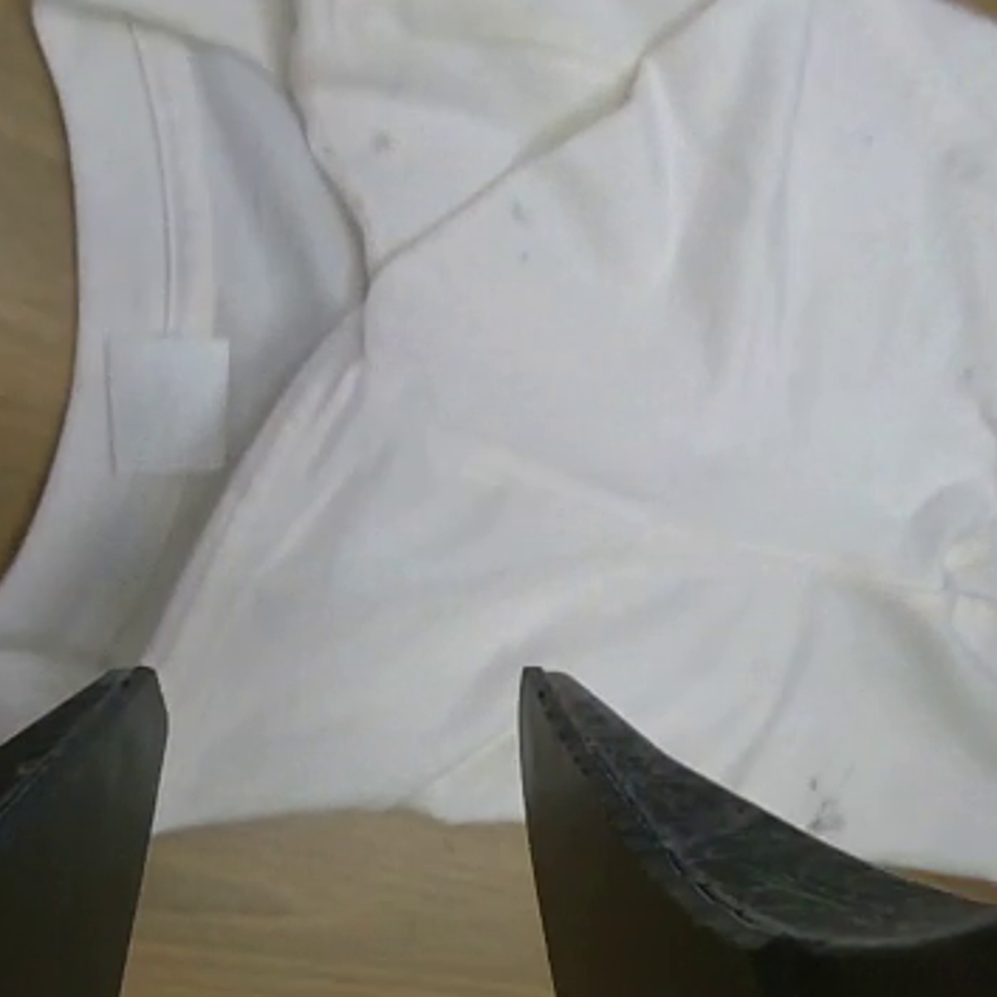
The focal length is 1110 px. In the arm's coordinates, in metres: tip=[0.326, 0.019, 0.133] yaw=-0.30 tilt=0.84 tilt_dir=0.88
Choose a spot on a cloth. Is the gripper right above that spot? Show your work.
Cloth: pixel (653, 306)
Spot straight below the gripper: (160, 582)
Gap right in the image ≈ 0.127 m
Gap up in the image ≈ 0.066 m
Image right, in the arm's axes = (cos(yaw), sin(yaw)) = (cos(-0.30), sin(-0.30)) = (0.955, -0.296)
Image up, in the arm's axes = (-sin(yaw), cos(yaw)) = (0.296, 0.955)
Move = gap right × image right + gap up × image up = 0.127 × (0.955, -0.296) + 0.066 × (0.296, 0.955) = (0.141, 0.025) m
Target = tip + move = (0.326, 0.019) + (0.141, 0.025) = (0.467, 0.044) m
Distance to move = √(0.141² + 0.025²) = 0.143 m
Lined up (within 0.02 m)? 0.143 ≥ 0.02, so no
